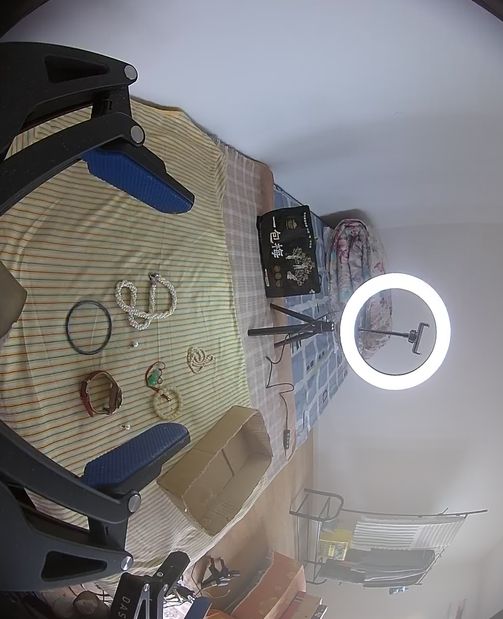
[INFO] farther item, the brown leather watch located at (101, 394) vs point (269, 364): point (269, 364)
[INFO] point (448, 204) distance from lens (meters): 0.919
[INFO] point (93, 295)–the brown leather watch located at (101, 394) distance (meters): 0.132
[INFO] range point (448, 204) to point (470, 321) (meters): 0.862
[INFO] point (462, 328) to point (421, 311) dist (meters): 0.344
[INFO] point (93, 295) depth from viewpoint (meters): 0.289
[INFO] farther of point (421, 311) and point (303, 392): point (421, 311)
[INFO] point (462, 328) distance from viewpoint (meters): 1.289
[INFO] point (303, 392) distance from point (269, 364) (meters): 0.332
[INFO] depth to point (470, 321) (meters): 1.251
